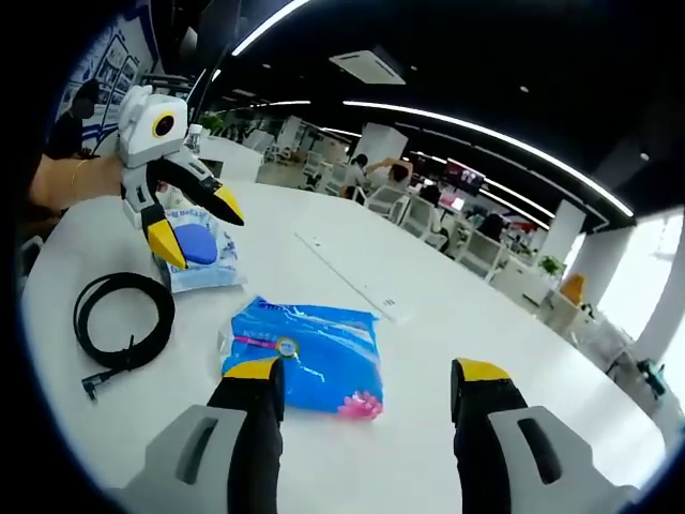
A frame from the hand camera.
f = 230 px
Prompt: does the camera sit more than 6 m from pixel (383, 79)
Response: nope

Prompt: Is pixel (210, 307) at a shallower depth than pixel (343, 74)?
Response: yep

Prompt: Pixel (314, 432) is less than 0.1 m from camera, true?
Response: nope

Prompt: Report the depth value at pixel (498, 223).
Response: Its depth is about 2.19 m.

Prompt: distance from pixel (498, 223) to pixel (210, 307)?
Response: approx 2.64 m

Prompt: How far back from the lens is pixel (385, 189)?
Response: Looks like 2.69 m.

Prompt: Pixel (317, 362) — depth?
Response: 0.16 m or so.

